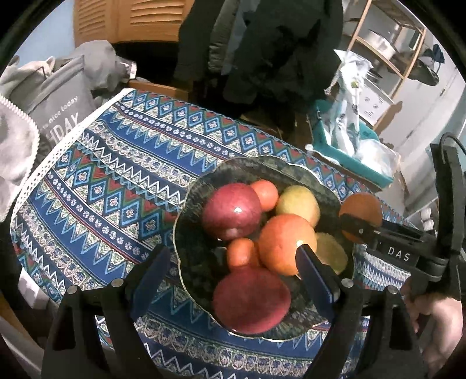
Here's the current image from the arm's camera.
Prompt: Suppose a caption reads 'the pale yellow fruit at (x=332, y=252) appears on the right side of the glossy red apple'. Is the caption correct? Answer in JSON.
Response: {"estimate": "yes"}

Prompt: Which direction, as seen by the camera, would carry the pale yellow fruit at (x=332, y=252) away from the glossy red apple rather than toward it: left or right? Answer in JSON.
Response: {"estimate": "right"}

